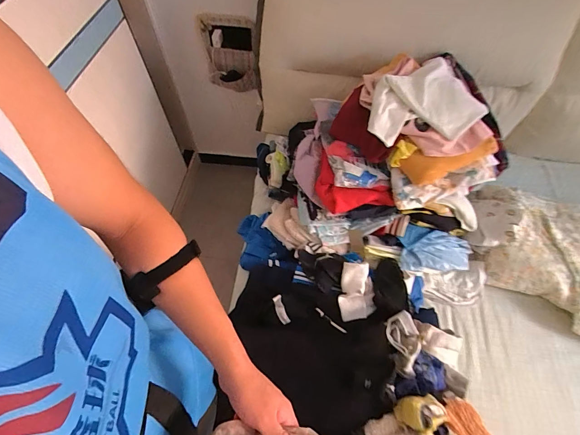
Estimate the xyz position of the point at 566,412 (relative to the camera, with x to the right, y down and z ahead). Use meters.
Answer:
(0.713, 0.503, 0.810)

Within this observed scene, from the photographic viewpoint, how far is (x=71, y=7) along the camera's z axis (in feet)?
3.113

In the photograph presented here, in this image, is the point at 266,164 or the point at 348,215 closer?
the point at 348,215

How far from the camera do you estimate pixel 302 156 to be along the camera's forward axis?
100.1 cm

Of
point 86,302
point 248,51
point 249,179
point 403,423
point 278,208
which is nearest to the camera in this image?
point 86,302

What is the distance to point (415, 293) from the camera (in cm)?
92.5

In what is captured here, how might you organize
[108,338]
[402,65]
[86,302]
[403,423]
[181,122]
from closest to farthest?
1. [86,302]
2. [108,338]
3. [403,423]
4. [402,65]
5. [181,122]

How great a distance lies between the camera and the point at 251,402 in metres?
0.378

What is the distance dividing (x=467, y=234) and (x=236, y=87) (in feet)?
3.652

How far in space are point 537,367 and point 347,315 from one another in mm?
565

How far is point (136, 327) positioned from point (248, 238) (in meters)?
0.746

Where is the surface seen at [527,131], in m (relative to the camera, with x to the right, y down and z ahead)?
(0.861, -0.312, 1.148)

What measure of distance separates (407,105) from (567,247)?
634mm

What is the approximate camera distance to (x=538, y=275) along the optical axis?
889 millimetres

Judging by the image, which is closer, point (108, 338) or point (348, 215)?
point (108, 338)

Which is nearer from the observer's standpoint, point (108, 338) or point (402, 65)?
point (108, 338)

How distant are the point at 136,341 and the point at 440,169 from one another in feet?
2.466

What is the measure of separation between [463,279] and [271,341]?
0.626 meters

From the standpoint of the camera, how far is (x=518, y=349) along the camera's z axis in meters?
0.886

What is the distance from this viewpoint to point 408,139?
2.621 ft

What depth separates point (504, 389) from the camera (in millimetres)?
834

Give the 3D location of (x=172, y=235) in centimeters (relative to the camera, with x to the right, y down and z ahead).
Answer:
(-15.4, 2.4, 41.3)

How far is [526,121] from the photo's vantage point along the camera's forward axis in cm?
112.1
